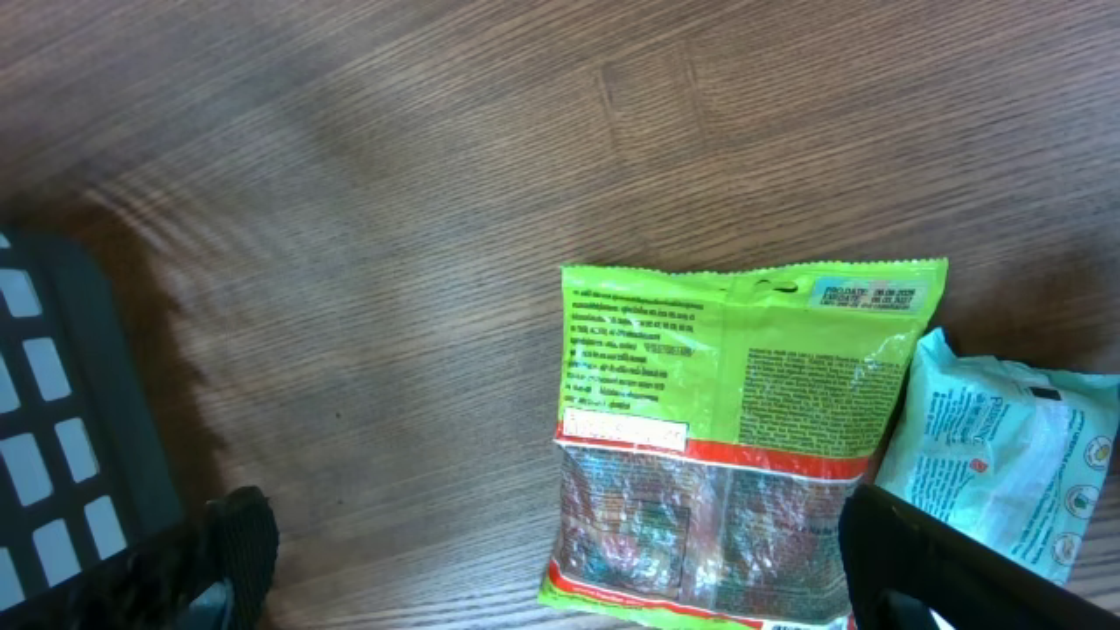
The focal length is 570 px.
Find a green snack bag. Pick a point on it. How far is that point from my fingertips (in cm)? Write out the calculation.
Where the fingertips would meet: pixel (556, 518), depth: about 9.5 cm
Green snack bag: pixel (737, 368), depth: about 22.0 cm
Forward = object depth - fingertip depth = 22.0 - 9.5 = 12.5 cm
Right of the fingertips: about 6.9 cm
Down from the fingertips: about -1.4 cm
Distance = sqrt(forward^2 + right^2 + down^2) = sqrt(12.5^2 + 6.9^2 + (-1.4)^2) = 14.3 cm
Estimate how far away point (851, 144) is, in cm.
23.1
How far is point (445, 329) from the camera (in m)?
0.27
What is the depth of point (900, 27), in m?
0.22
